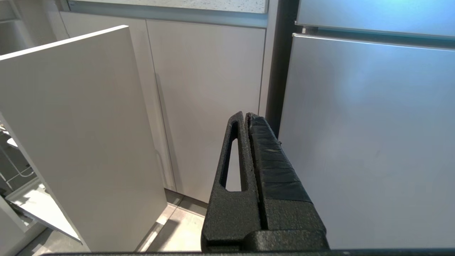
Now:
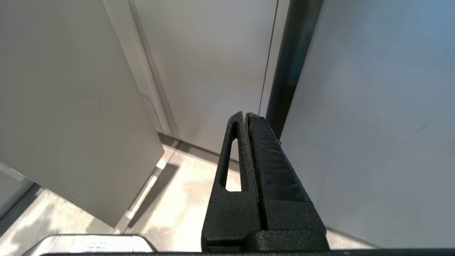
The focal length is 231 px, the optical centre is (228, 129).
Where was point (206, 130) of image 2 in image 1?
[208, 182]
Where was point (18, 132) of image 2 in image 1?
[64, 162]
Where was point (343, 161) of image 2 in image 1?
[326, 197]
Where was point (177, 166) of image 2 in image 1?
[177, 222]
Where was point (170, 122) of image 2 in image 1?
[175, 177]
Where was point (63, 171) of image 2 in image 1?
[84, 203]
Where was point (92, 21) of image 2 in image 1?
[130, 87]
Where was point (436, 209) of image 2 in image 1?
[416, 243]
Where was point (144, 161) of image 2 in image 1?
[148, 212]
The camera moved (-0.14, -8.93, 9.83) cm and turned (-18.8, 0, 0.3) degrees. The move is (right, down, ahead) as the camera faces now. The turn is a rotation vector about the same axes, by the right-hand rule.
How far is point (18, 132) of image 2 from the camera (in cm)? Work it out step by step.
Same point in image 1: (64, 162)
Lens distortion: small
Without the rotation = (64, 162) rotated by (18.8, 0, -0.3) degrees = (63, 86)
Shift in y = 86 − 132 = -46 px
Pixels from centre = 86 − 129 = -43 px
Depth = (focal length × move down − pixels from centre × move ahead) ÷ shift = (231 × (-8.93) − (-43) × 9.83) ÷ (-46) = (-2062.83 − (-422.69)) ÷ (-46) = -1640.14 ÷ (-46) = 35.7 cm
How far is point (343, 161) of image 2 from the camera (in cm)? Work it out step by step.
Same point in image 1: (326, 197)
Lens distortion: small
Without the rotation = (326, 197) rotated by (18.8, 0, -0.3) degrees = (322, 119)
Shift in y = 119 − 161 = -42 px
Pixels from centre = 119 − 129 = -10 px
Depth = (focal length × move down − pixels from centre × move ahead) ÷ shift = (231 × (-8.93) − (-10) × 9.83) ÷ (-42) = (-2062.83 − (-98.3)) ÷ (-42) = -1964.53 ÷ (-42) = 46.8 cm
